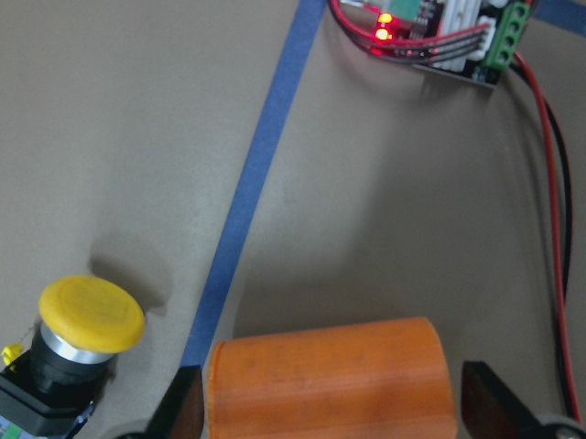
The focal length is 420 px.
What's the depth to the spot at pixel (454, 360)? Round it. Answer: 0.18 m.
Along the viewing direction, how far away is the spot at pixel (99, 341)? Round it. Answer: 0.15 m.
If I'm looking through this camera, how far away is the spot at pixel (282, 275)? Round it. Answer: 0.18 m.
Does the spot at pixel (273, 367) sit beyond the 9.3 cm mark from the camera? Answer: Yep.
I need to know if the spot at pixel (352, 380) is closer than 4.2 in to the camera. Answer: Nope.
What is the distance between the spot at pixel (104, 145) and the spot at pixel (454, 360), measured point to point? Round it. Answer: 0.17 m.
